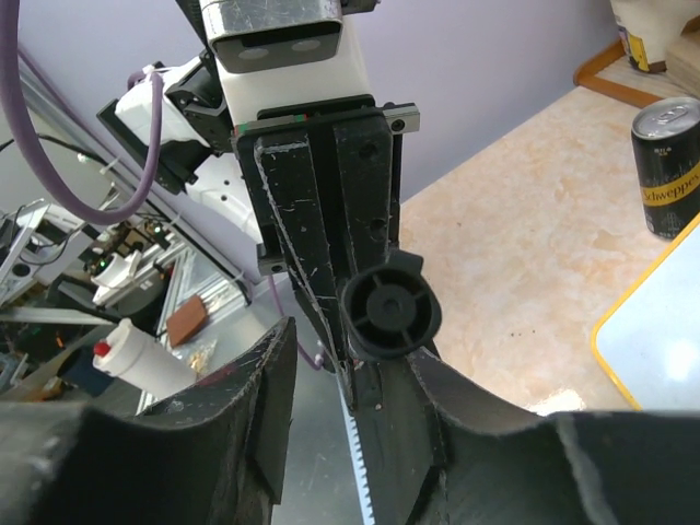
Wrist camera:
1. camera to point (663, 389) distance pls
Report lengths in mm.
346
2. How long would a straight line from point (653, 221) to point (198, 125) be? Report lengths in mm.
465
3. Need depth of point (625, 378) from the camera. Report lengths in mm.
378
